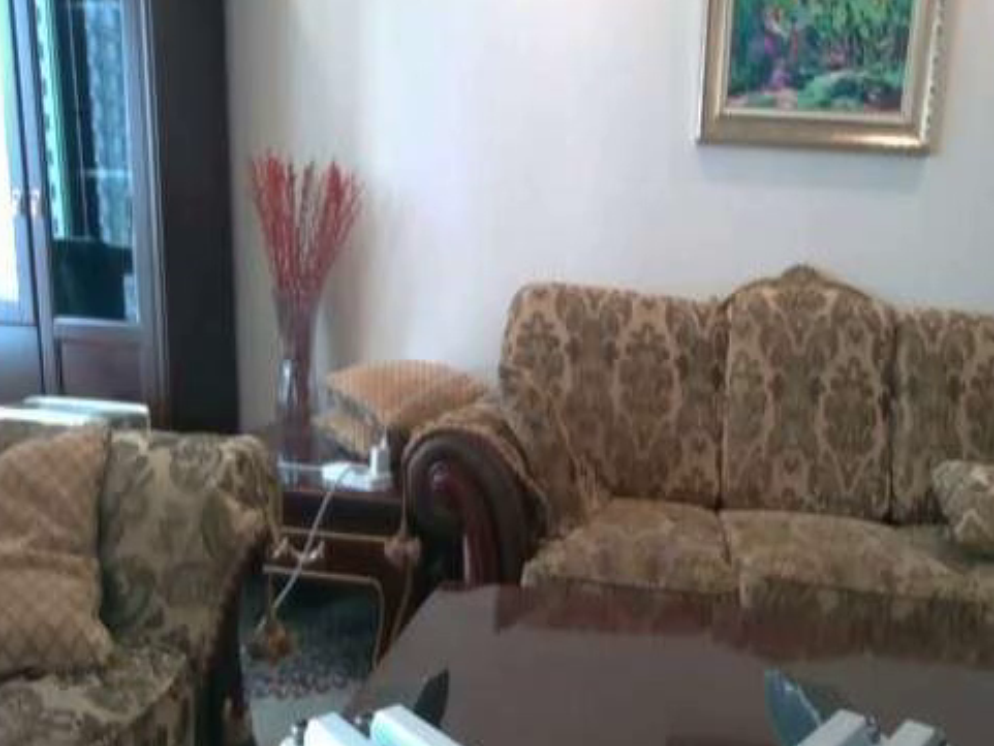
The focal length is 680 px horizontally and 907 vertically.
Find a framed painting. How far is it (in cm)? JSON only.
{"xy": [821, 50], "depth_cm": 234.5}
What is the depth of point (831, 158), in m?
2.410
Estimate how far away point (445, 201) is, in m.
2.561
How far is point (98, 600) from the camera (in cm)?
111.3
